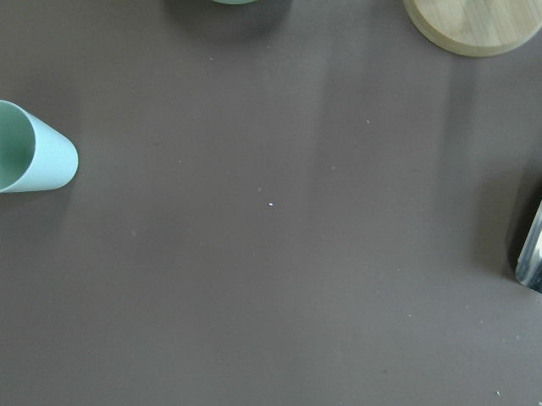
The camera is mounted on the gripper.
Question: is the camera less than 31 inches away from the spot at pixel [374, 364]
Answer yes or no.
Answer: yes

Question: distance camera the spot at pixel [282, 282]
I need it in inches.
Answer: 14.8 inches

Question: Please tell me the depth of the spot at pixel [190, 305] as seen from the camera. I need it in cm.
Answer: 37.5 centimeters

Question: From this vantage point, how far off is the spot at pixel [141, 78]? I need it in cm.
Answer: 39.0 centimeters

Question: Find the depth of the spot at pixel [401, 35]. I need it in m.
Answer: 0.388 meters

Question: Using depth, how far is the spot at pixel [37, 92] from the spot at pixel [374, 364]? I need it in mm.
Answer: 424 millimeters

